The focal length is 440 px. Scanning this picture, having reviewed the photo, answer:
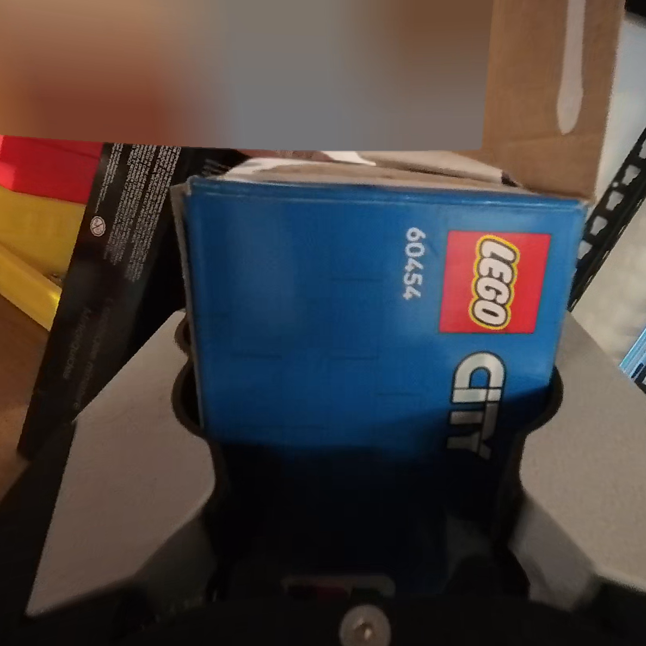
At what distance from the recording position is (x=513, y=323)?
0.254 feet

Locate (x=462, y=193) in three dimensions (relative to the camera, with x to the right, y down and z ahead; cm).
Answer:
(2.4, -2.2, 7.2)

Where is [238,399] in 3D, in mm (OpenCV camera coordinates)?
(-15, 14, 84)

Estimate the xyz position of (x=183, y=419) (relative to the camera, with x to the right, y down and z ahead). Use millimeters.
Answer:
(-26, 19, 88)

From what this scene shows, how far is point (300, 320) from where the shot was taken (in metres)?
0.078

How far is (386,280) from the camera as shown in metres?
0.075

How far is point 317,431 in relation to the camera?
0.086m

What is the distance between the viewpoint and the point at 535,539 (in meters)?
0.064

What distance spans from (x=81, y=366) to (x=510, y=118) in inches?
10.74

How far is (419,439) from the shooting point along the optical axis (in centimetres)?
8.6

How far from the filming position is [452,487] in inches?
3.52

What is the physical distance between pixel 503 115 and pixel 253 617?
10.5 cm

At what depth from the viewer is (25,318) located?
0.459 meters

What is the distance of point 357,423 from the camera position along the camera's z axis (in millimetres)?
85
